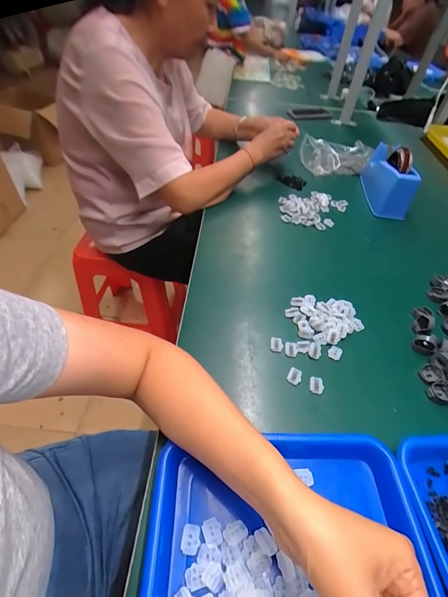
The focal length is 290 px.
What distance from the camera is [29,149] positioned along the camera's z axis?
2.029 meters

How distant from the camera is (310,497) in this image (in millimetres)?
214

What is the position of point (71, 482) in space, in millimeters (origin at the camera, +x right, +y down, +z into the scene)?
(-210, 254, 404)

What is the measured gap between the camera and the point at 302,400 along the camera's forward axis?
37.1 centimetres

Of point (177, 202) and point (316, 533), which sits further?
point (177, 202)

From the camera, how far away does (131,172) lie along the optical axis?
62.5 centimetres

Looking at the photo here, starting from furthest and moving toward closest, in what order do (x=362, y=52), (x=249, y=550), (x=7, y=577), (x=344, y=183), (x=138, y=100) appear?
(x=362, y=52) > (x=344, y=183) > (x=138, y=100) > (x=249, y=550) > (x=7, y=577)

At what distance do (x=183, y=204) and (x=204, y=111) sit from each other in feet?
1.288

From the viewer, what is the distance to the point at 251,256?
1.791 ft

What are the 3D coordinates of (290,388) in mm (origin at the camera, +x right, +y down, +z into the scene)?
(86, 117, 380)

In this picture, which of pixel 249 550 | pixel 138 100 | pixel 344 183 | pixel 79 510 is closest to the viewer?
pixel 249 550

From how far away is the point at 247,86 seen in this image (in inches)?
48.10

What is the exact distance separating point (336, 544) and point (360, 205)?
656 mm

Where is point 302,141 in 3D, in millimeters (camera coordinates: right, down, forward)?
(217, -434, 809)

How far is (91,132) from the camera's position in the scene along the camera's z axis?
62.7cm

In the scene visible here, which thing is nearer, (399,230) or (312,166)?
(399,230)

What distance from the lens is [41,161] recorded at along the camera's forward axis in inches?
83.18

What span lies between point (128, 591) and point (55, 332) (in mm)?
235

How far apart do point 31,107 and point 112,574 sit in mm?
2521

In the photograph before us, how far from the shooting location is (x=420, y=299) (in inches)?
19.41

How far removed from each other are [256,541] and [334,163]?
2.673 ft

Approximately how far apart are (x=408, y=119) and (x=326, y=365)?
108.3 cm

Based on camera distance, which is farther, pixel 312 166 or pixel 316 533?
pixel 312 166
